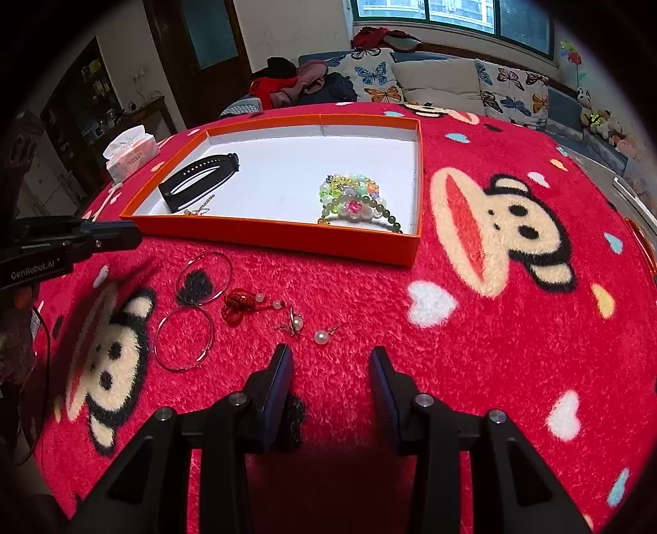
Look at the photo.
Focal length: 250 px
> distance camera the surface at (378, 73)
~45.6 inches.
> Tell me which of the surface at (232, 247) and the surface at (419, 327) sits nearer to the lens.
The surface at (419, 327).
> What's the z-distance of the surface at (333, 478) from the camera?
~3.7 inches.
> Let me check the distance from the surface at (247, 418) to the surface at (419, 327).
~4.0 inches.
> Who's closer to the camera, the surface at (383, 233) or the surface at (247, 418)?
The surface at (247, 418).
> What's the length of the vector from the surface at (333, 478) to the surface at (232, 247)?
~6.8 inches.
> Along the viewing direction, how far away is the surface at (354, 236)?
~5.7 inches.
